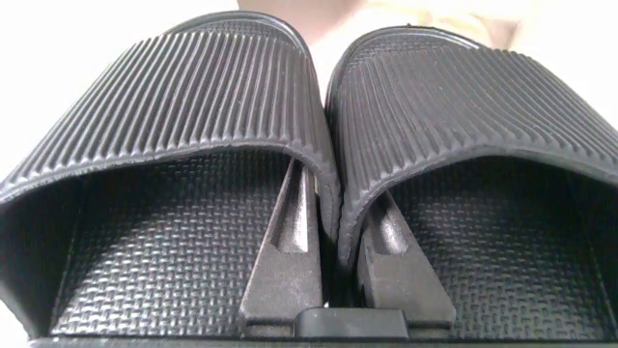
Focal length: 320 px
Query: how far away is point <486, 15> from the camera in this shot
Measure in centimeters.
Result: about 48.4 centimetres
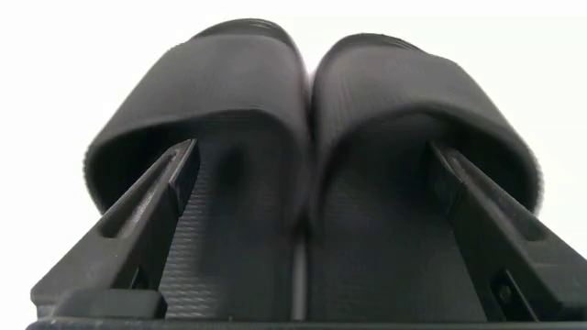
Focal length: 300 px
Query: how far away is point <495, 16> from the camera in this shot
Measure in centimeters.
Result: about 23.5 centimetres
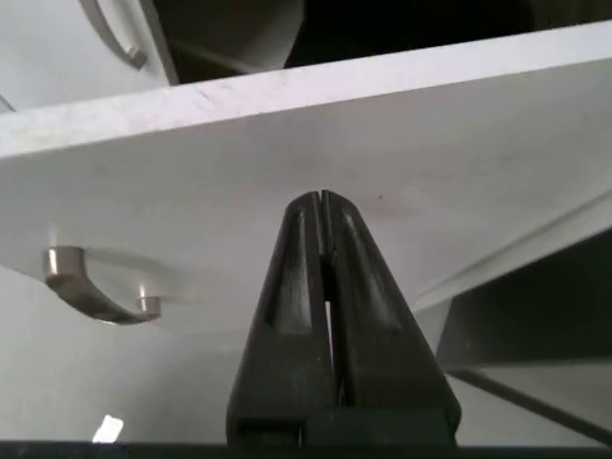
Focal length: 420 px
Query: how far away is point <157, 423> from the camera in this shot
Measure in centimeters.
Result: about 88.5 centimetres
